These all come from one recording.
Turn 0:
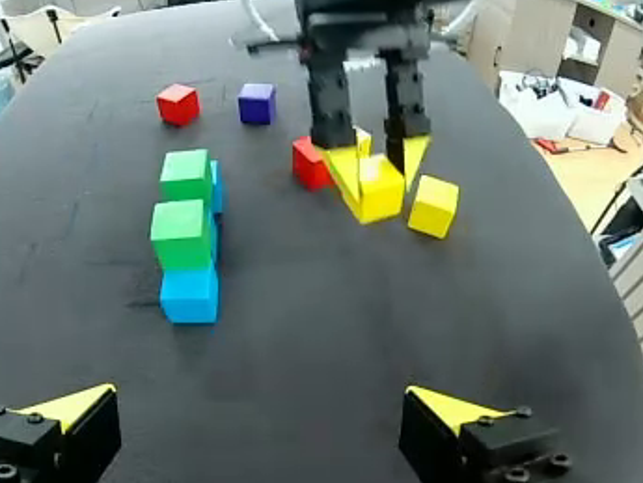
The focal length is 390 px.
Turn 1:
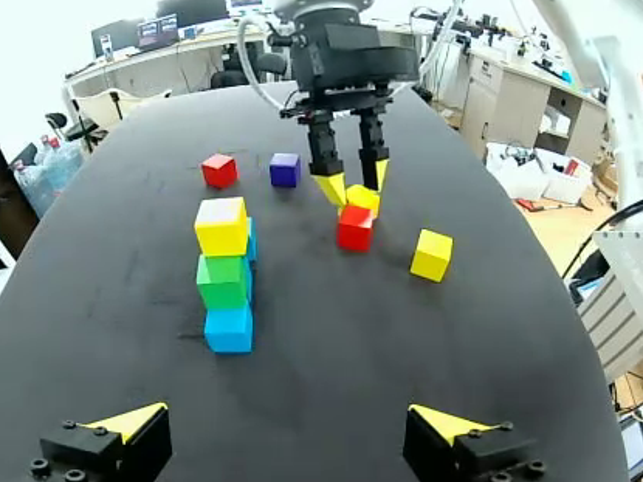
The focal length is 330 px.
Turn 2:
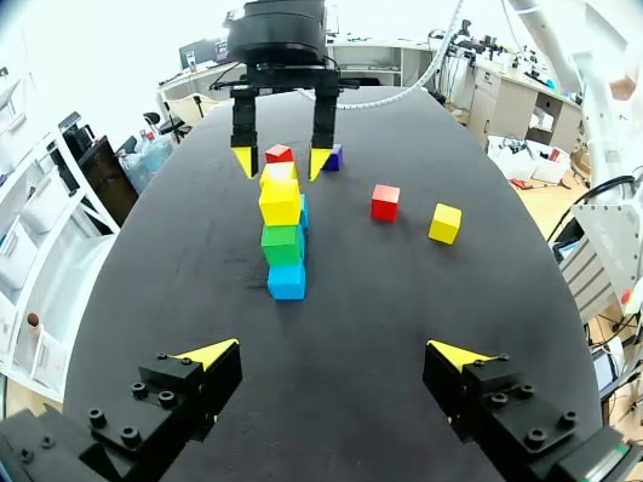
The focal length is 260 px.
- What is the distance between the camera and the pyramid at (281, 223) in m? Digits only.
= 0.226
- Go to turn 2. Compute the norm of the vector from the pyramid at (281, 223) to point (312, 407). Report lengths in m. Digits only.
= 0.163
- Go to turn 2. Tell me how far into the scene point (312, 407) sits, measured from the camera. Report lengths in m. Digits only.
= 0.181
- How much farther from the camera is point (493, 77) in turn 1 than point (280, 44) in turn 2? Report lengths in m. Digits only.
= 1.477
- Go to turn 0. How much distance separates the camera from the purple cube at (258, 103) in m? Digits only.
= 0.357
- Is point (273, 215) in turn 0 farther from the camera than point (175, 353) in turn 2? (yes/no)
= yes
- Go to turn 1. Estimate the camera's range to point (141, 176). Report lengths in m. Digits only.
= 0.428
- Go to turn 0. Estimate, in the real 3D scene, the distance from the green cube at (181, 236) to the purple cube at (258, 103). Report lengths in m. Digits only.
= 0.199
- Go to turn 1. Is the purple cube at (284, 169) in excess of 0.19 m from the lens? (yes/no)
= yes
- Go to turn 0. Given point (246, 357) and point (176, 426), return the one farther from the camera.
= point (246, 357)
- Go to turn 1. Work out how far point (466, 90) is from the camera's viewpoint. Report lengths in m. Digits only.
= 2.032
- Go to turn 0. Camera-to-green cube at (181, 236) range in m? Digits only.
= 0.208
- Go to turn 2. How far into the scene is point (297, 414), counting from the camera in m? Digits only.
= 0.177
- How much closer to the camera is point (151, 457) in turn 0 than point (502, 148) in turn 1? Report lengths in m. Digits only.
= 1.604
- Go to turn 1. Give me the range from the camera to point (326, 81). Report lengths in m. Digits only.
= 0.263
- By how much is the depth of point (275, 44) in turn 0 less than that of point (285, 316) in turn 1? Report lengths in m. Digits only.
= 0.064
